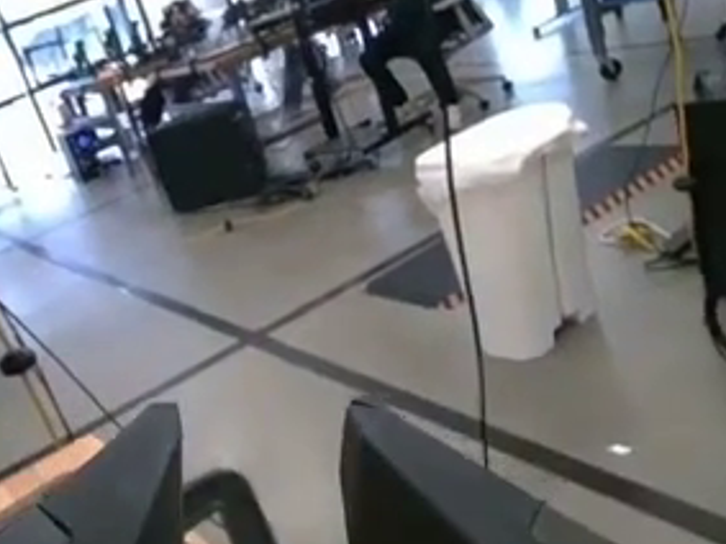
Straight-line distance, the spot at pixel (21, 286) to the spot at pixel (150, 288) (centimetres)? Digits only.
115
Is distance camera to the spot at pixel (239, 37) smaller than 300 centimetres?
No.
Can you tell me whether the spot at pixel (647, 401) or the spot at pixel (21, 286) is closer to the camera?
spot at pixel (647, 401)
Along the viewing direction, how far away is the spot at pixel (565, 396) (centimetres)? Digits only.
220
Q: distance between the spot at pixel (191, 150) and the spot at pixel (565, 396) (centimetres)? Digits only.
304
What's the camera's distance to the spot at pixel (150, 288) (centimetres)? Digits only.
382
